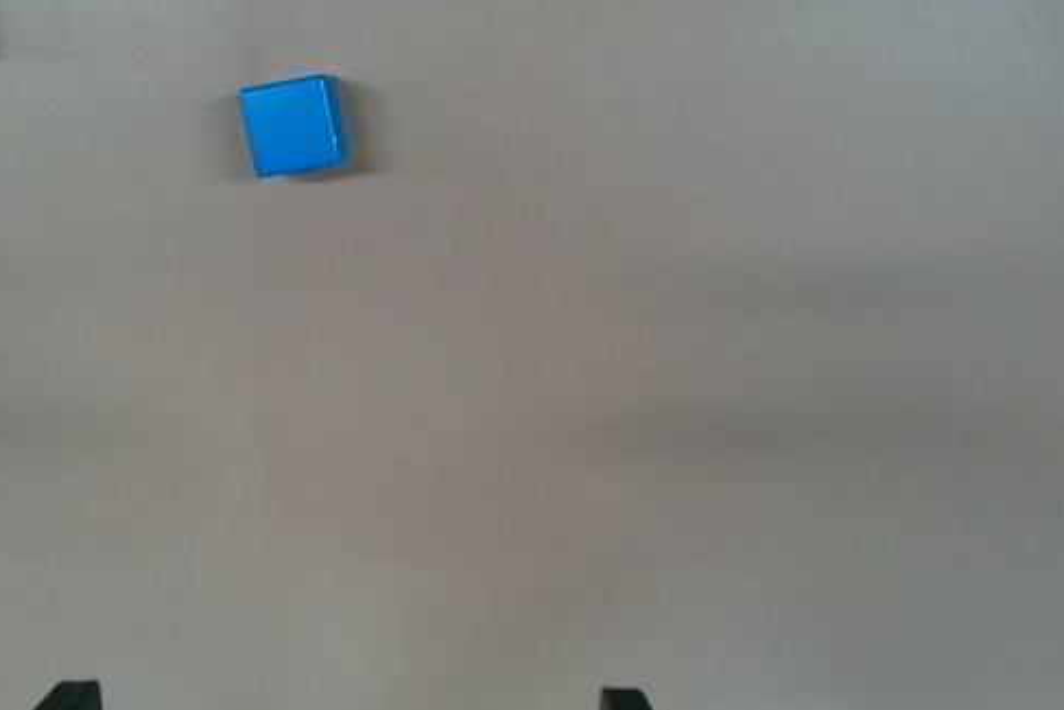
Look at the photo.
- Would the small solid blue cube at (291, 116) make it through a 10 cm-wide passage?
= yes
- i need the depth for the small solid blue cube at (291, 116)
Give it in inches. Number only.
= 18.7
